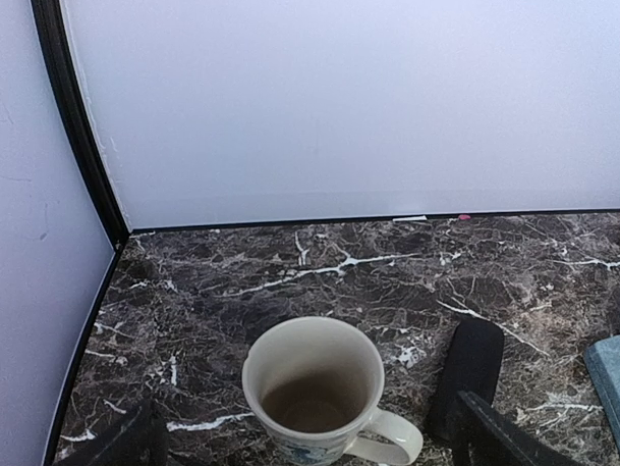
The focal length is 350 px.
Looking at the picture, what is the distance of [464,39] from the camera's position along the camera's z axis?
39.9cm

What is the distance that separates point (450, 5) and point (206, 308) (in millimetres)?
513

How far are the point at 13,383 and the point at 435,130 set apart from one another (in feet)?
2.14

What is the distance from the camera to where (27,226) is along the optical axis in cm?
34.0

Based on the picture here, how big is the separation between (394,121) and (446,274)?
230mm

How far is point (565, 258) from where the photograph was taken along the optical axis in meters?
0.48

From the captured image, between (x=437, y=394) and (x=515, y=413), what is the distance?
0.350 feet

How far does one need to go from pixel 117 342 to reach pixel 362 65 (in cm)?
47.9

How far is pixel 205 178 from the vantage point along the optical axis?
52.4 cm

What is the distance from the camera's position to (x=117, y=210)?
545 millimetres

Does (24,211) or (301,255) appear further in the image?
(301,255)

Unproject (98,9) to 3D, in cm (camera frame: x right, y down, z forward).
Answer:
(-27.8, -29.7, 33.8)

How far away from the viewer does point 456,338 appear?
356mm

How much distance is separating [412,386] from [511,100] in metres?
0.44

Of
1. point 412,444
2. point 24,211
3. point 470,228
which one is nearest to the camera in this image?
point 412,444

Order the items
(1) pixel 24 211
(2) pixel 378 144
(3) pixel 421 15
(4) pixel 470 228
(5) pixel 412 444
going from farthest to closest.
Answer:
(4) pixel 470 228 > (2) pixel 378 144 > (3) pixel 421 15 > (1) pixel 24 211 > (5) pixel 412 444

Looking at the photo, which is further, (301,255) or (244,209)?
(244,209)

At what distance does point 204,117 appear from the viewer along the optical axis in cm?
46.0

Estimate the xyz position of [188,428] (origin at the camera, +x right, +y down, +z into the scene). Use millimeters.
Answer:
(-123, 201, 306)

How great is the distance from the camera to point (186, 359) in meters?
0.37

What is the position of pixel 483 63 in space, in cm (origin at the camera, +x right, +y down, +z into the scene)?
(25.0, -24.2, 42.1)

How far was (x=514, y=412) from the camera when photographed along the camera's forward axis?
0.995ft
